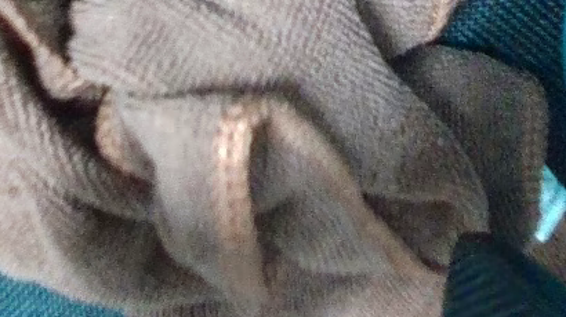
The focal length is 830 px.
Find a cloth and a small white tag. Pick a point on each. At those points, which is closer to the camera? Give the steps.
Cloth: at (209, 75), depth ≈ 12.9 cm
Small white tag: at (552, 206), depth ≈ 18.1 cm
Comparison: 12.9 < 18.1
Answer: cloth
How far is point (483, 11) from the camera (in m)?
0.18
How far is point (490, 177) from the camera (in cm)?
16.8
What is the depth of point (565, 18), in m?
0.17
